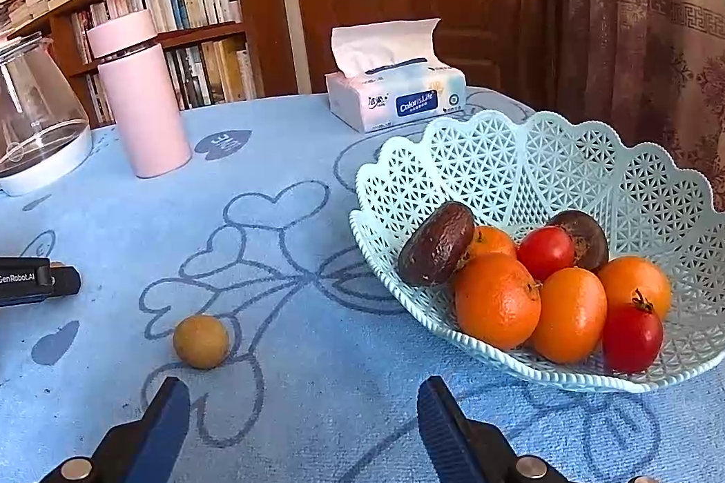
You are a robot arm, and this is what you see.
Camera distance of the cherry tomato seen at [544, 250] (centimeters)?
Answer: 16.9 cm or so.
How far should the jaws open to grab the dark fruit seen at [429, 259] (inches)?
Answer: My estimate is 0.9 in.
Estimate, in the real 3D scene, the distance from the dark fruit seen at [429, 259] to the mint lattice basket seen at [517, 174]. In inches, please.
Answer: approx 5.4 in
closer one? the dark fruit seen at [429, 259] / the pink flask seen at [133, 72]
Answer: The dark fruit is closest.
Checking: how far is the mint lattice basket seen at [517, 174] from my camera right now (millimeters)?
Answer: 249 mm or so.
